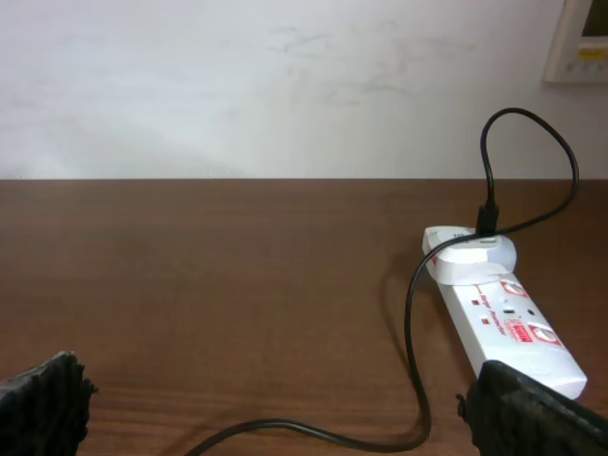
Now find how far the adapter at (475, 248) is from the white wall at (259, 88). A rough figure will do. Answer: 36 cm
Please report the distance between the lens and the white wall at (259, 88). A rough figure will do. Answer: 56 cm
Roughly how far is the spot at (350, 146) from the spot at (304, 80) in the actual scene? A rough figure will do. Answer: 12 cm
Guess how far the adapter at (475, 248) is from the lens. A rough figure will do. Answer: 36 cm
